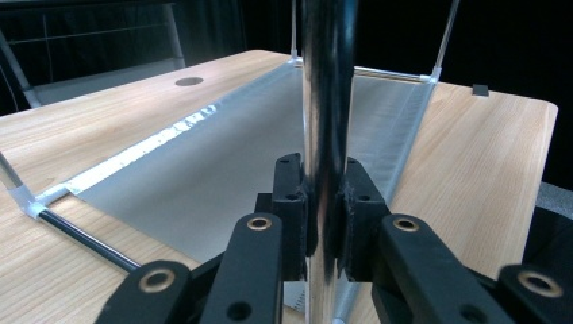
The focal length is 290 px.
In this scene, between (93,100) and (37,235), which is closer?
(37,235)

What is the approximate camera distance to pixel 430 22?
970 millimetres

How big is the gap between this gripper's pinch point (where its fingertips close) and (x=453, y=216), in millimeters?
170

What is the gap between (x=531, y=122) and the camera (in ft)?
1.178

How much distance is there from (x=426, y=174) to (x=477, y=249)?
88 millimetres

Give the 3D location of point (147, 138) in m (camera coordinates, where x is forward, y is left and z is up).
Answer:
(0.349, 0.166, 0.029)

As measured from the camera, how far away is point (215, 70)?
1.938 ft

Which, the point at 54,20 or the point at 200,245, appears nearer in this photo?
the point at 200,245

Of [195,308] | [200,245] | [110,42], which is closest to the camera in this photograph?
[195,308]

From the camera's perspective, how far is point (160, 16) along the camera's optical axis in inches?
65.62

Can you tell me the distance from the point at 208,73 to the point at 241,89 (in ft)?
0.441

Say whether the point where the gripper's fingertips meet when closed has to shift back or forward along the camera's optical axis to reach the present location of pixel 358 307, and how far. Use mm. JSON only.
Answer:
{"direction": "forward", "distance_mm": 56}

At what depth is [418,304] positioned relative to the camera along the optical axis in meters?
0.052

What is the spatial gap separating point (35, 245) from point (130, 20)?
1.780 metres

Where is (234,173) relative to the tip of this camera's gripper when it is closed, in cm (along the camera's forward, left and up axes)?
(17.3, 6.1, -0.3)

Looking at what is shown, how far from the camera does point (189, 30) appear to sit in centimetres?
194.0

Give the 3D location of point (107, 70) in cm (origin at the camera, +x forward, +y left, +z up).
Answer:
(165.1, 101.8, 52.0)

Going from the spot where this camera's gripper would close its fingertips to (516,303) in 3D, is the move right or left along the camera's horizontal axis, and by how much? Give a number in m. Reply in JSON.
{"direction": "right", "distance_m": 0.032}

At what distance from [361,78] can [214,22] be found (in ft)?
6.324

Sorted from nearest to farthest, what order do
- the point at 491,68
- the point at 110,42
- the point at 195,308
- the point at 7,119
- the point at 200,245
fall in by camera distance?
the point at 195,308 < the point at 200,245 < the point at 7,119 < the point at 491,68 < the point at 110,42

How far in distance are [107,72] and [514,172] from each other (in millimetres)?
1859

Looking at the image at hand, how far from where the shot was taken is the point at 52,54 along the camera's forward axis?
4.714ft

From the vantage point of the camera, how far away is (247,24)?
1431mm

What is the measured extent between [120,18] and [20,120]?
1498 mm

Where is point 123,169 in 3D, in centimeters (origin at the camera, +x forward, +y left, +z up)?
(29.9, 16.7, -0.7)

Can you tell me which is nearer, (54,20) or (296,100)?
(296,100)

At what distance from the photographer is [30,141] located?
0.361 metres
